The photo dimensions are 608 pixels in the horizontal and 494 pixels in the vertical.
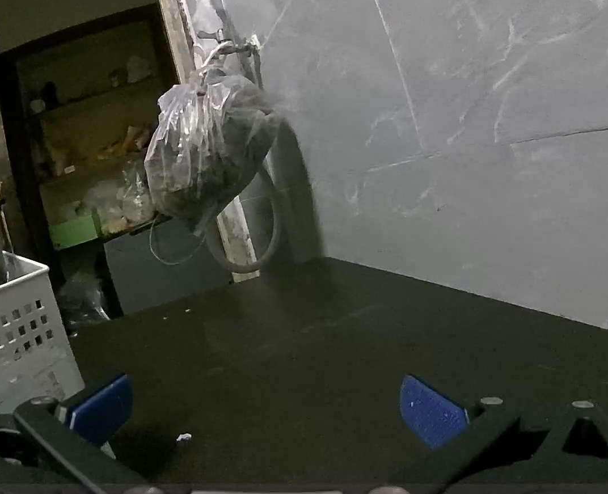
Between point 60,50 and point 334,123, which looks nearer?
point 334,123

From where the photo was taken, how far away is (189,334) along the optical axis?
521 millimetres

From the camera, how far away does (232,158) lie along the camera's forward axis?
2.306 feet

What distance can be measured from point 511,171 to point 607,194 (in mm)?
100

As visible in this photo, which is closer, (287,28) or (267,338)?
(267,338)

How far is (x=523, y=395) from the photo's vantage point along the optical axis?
22.2 centimetres

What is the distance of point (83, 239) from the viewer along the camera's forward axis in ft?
6.439

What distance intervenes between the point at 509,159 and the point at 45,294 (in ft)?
1.197

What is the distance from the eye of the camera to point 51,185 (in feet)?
6.483

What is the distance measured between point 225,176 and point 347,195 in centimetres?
21.4

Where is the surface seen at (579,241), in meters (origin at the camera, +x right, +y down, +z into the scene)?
(0.215, -0.008, 0.279)

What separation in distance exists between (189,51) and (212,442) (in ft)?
3.210

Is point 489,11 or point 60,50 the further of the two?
point 60,50

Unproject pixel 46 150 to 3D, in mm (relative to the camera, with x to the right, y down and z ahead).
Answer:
(-1366, -549, 1928)

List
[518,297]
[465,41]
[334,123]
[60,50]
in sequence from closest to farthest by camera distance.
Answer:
[465,41] < [518,297] < [334,123] < [60,50]

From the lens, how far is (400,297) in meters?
0.470

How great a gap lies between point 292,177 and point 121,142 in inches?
62.19

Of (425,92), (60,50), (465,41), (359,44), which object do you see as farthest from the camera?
(60,50)

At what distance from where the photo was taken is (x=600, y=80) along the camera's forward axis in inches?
8.50

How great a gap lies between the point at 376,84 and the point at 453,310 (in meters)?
0.283

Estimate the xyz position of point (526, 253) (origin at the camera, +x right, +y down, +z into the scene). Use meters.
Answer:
(0.199, 0.003, 0.341)

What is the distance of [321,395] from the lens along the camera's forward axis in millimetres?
293

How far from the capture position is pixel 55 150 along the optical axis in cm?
195.9
